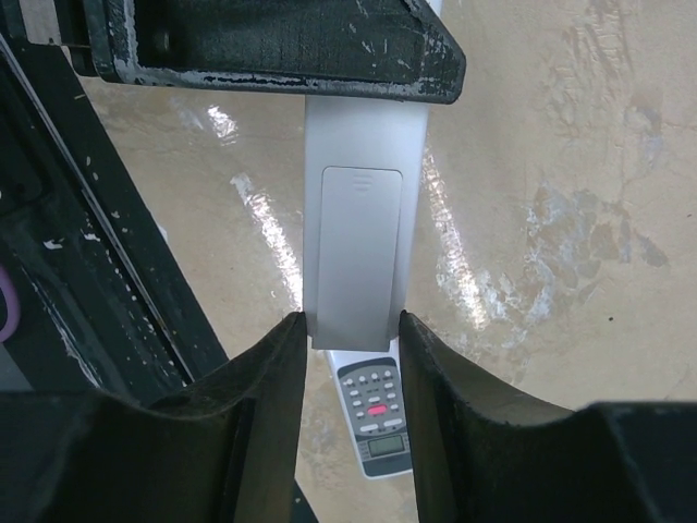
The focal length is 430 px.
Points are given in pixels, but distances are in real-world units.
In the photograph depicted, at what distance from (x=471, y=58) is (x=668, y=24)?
128 millimetres

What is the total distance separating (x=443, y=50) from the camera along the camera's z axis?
0.107 metres

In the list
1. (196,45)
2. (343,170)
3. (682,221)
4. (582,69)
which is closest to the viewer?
(196,45)

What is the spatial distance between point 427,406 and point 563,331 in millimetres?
287

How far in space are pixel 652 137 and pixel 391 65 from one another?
0.898 ft

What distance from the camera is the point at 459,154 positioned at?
11.64 inches

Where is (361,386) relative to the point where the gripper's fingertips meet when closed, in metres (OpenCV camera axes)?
(0.004, 0.071, 0.173)

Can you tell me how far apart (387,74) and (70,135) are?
0.294m

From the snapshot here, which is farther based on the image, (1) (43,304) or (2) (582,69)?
(1) (43,304)

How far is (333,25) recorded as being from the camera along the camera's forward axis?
10.2cm

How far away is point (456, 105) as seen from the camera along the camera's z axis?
0.942 feet

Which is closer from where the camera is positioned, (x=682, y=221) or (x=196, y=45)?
(x=196, y=45)

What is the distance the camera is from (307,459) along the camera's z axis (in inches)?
14.17

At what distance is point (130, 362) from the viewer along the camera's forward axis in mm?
331

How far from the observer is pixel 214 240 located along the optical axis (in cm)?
31.0

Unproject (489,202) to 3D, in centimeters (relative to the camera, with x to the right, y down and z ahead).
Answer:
(9.4, -4.7, 30.4)

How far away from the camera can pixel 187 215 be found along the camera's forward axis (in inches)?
12.03

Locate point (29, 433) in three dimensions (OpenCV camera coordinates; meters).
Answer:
(-0.025, 0.012, 0.032)

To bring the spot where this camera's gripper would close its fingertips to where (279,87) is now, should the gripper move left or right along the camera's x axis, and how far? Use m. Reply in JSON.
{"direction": "left", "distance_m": 0.017}

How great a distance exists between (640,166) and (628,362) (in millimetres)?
153

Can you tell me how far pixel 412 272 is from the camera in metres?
0.318

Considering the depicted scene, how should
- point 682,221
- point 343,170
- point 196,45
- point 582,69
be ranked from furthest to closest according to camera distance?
point 682,221 → point 582,69 → point 343,170 → point 196,45

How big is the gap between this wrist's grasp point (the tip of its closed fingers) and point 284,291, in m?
0.180

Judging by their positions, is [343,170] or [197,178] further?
[197,178]

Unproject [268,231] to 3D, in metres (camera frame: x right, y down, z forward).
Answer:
(-0.064, -0.026, 0.309)

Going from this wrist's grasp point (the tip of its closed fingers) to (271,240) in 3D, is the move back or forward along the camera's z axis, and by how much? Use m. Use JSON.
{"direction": "forward", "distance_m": 0.161}

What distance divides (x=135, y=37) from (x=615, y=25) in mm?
303
